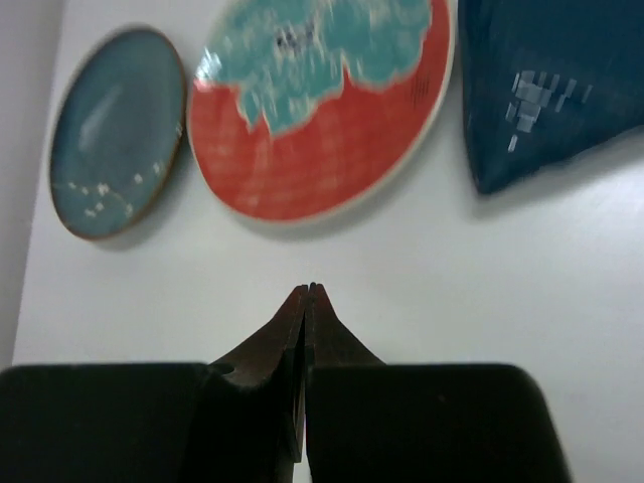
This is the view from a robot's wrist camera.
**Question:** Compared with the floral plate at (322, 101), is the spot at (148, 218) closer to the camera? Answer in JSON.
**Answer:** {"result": false}

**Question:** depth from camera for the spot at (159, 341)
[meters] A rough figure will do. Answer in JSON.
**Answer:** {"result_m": 0.35}

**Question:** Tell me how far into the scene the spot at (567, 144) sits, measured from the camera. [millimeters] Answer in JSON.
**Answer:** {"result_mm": 191}

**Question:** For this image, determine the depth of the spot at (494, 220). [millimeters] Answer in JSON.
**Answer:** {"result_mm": 228}

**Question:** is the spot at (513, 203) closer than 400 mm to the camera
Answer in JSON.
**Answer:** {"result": true}

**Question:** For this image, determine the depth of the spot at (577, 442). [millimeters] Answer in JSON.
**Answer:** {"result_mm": 195}

